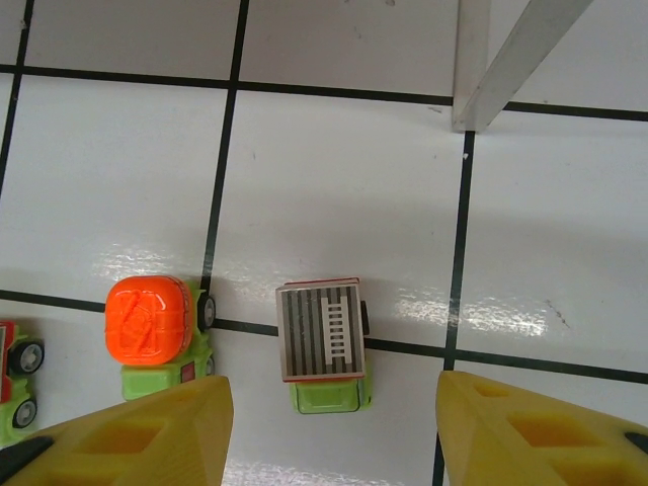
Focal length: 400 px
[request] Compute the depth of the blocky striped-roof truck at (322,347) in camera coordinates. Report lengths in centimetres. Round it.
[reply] Roughly 12 centimetres.
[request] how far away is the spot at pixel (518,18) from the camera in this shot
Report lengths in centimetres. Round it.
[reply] Roughly 9 centimetres.
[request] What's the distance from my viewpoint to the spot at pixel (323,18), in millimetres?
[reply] Roughly 169 millimetres.
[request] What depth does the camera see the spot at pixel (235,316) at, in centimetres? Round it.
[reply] Roughly 16 centimetres.
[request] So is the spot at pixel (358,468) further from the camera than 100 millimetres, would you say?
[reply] Yes.
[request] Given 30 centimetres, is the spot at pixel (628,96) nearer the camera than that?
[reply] Yes.
